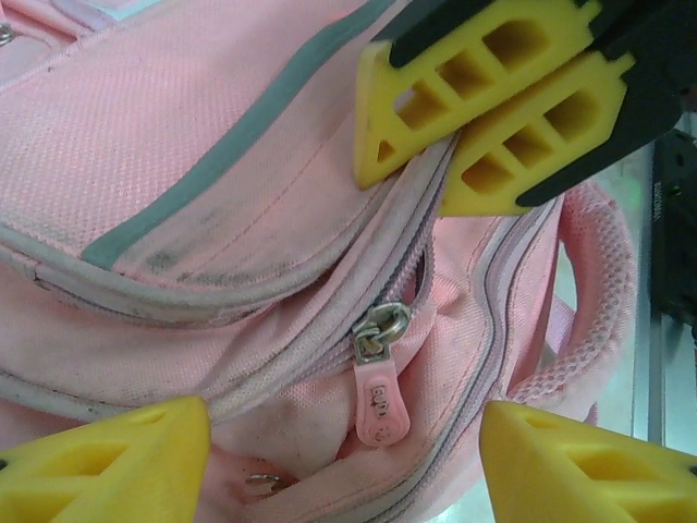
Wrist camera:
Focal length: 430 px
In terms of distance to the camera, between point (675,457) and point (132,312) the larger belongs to point (132,312).
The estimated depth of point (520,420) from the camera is eight centimetres.
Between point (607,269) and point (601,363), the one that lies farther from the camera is point (607,269).
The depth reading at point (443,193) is eleven centimetres.
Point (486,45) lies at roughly nine centimetres from the camera.
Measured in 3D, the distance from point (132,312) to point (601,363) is fourteen centimetres.
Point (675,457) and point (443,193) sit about seven centimetres from each other.
